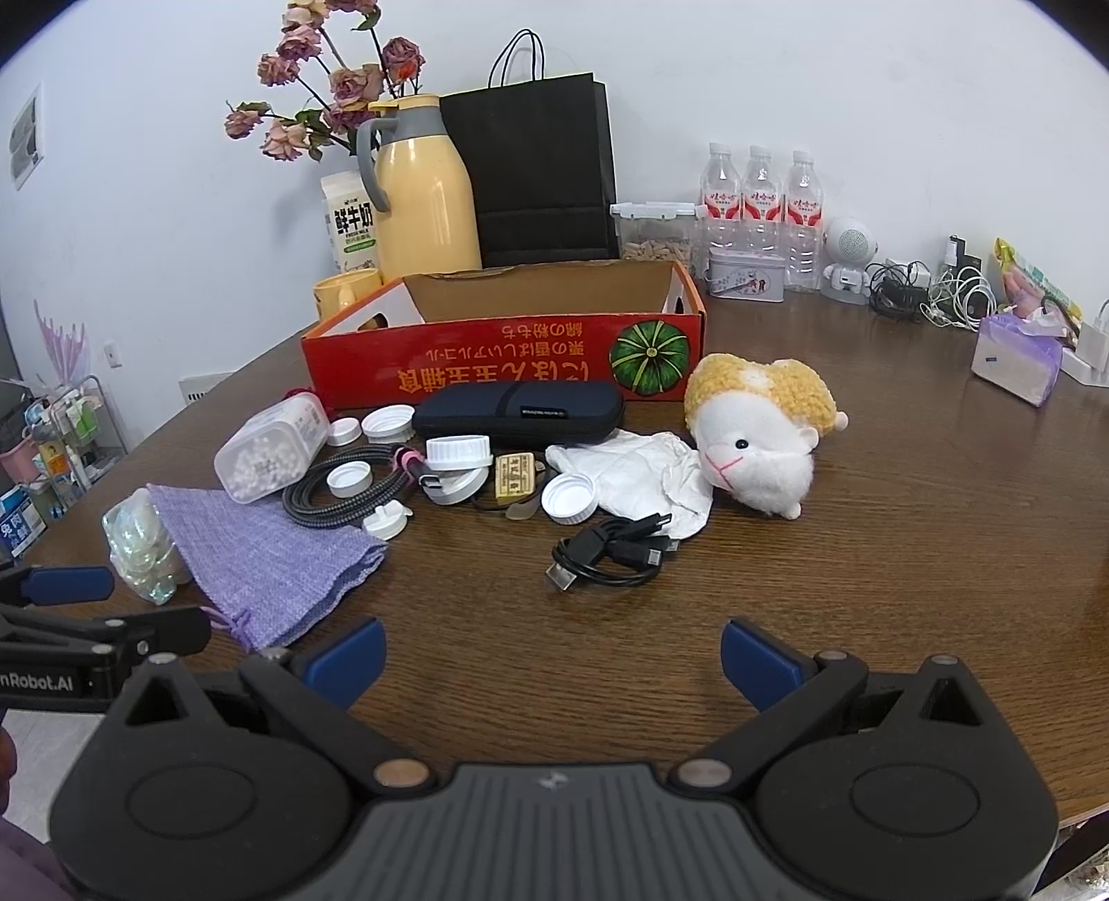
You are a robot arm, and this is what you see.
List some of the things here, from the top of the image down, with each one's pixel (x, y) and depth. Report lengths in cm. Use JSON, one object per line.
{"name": "black paper bag", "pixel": [537, 156], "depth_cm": 60.4}
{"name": "yellow thermos jug", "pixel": [418, 185], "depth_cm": 53.7}
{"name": "plastic water bottle", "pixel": [804, 192], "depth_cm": 59.0}
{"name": "plastic water bottle", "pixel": [762, 208], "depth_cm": 61.8}
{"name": "white plastic lid", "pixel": [653, 210], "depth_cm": 58.5}
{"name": "red cardboard box", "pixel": [638, 326], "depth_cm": 34.6}
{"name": "black zippered case", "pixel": [527, 414], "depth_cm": 31.5}
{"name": "white plastic lid", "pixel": [393, 423], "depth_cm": 35.5}
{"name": "plush toy", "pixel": [755, 428], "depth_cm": 25.1}
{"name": "white plastic lid", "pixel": [344, 431], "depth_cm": 37.0}
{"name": "white plastic lid", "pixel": [452, 453], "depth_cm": 29.1}
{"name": "white cloth glove", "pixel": [635, 476], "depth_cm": 28.5}
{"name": "white plastic lid", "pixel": [348, 479], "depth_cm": 31.0}
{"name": "white plastic lid", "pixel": [455, 488], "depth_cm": 28.7}
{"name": "white plastic lid", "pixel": [568, 499], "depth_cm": 27.6}
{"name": "white plastic lid", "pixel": [388, 520], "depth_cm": 27.4}
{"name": "black USB cable", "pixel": [635, 546], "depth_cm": 23.7}

